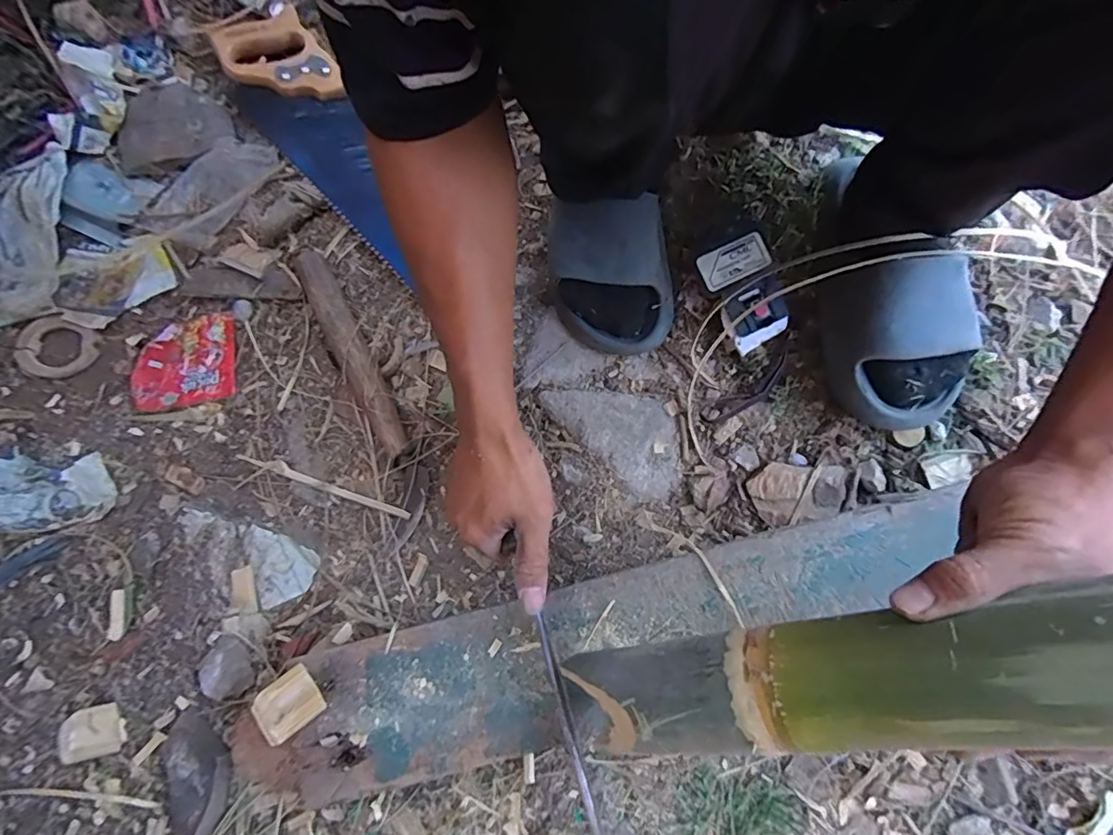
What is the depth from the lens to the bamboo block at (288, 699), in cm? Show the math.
Edges: (258, 727), (315, 682)
Physical size parallel to the image plane ≈ 5.7 cm
Size in the image = √((315 − 258)² + (727 − 682)²) = 73 px
Focal length ≈ 540 px
Distance = focal length × physical size ÷ size in the image = 540 × 5.7 ÷ 73 = 42.2 cm
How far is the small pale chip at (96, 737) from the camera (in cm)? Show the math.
Edges: (57, 741), (124, 725)
Physical size parallel to the image plane ≈ 5.9 cm
Size in the image = √((124 − 57)² + (741 − 725)²) = 69 px
Distance = focal length × physical size ÷ size in the image = 540 × 5.9 ÷ 69 = 46.2 cm
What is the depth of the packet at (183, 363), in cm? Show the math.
Edges: (130, 376), (236, 376)
Physical size parallel to the image plane ≈ 11.2 cm
Size in the image = 236 − 130 = 106 px
Distance = focal length × physical size ÷ size in the image = 540 × 11.2 ÷ 106 = 57.1 cm
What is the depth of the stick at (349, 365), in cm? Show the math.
Edges: (301, 249), (399, 455)
Physical size parallel to the image plane ≈ 23.3 cm
Size in the image = √((399 − 301)² + (455 − 249)²) = 228 px
Distance = focal length × physical size ÷ size in the image = 540 × 23.3 ÷ 228 = 55.2 cm
